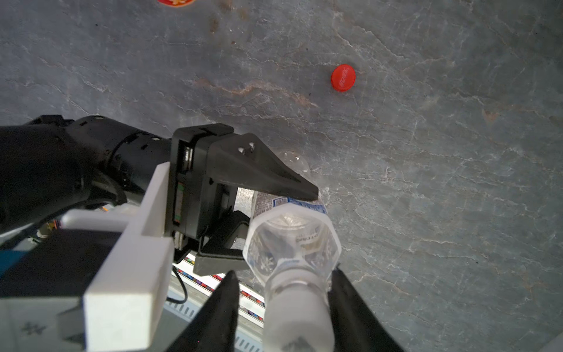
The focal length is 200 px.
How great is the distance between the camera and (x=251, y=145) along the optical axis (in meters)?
0.160

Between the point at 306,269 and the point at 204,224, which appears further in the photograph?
the point at 204,224

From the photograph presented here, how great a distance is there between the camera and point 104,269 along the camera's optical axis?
7.3cm

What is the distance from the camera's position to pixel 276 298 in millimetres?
83

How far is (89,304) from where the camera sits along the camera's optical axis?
67 mm

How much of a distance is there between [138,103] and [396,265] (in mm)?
452

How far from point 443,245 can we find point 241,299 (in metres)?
0.338

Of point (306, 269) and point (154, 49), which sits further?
point (154, 49)

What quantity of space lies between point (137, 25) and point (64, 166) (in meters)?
0.230

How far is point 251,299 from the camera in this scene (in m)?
0.354

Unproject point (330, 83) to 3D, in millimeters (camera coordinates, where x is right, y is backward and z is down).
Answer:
(61, -258, -106)

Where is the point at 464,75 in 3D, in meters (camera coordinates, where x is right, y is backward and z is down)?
(0.222, -0.241, -0.109)

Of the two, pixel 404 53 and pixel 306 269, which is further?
pixel 404 53

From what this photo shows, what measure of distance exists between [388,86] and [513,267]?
1.028 ft

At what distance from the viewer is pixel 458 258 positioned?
0.296 metres

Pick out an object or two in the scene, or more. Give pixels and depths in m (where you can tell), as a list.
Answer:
- white cap (296, 319): 0.073 m
- red cap (343, 77): 0.245 m
- shorter bottle (292, 241)

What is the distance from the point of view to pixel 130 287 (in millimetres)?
71

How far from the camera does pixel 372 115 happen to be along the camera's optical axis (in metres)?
0.262
